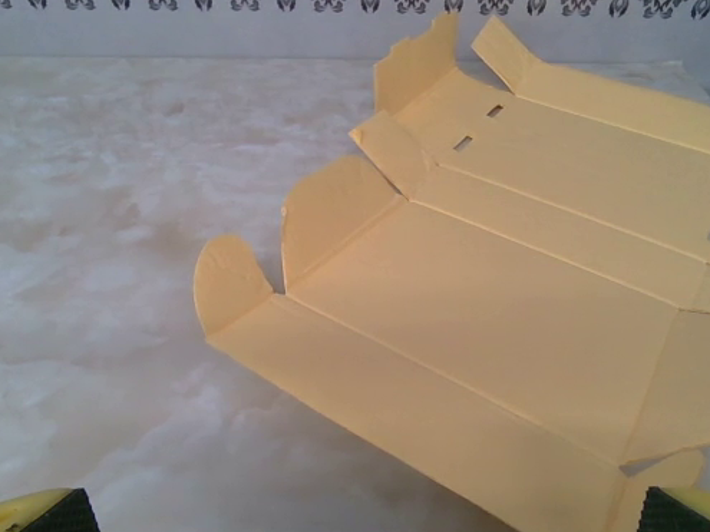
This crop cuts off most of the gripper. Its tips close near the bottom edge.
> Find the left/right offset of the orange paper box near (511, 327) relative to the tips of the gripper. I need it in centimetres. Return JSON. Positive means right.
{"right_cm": 6.0}
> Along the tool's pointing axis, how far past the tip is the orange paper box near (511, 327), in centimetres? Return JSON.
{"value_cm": 14.0}
